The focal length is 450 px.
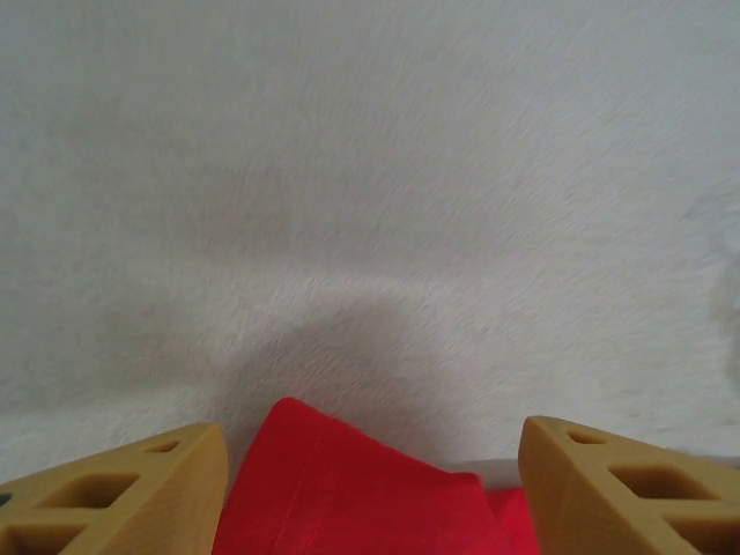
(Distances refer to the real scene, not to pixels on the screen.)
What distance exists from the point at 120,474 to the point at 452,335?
0.09 metres

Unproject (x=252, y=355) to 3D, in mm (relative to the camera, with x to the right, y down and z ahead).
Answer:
(-28, 20, 112)

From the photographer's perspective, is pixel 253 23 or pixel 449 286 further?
pixel 449 286

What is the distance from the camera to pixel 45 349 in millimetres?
99

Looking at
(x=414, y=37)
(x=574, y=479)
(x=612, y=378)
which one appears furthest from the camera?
(x=612, y=378)

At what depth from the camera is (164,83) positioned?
9.9 centimetres

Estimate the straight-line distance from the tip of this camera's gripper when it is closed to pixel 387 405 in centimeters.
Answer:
3.1

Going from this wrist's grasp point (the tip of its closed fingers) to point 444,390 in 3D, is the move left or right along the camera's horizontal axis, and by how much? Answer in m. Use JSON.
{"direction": "right", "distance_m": 0.022}

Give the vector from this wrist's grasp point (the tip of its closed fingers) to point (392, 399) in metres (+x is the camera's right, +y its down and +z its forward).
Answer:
(0.007, 0.000, 0.031)

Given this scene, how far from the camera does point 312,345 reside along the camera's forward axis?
116 mm

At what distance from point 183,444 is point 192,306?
0.04m

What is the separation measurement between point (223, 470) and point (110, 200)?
0.207ft

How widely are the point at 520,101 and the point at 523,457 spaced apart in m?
0.09

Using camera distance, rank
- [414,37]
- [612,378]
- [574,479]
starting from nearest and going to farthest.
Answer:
[574,479]
[414,37]
[612,378]

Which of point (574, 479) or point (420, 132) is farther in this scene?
point (420, 132)

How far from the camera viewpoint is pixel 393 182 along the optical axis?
117 mm

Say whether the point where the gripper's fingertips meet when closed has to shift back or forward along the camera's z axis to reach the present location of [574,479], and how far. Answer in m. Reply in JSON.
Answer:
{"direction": "back", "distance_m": 0.023}

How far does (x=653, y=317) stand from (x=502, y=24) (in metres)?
0.10

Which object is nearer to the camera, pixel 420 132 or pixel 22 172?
pixel 22 172

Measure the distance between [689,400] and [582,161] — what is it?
0.318 feet

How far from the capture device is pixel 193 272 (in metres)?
0.11

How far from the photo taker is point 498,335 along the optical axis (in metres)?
0.13

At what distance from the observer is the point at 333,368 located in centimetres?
11.9

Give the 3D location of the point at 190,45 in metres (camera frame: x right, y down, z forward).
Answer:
(-0.039, -0.051, 0.099)

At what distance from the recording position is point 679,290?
0.15m

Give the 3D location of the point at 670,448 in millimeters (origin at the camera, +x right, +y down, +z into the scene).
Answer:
(109, 62, 159)

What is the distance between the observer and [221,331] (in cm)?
10.9
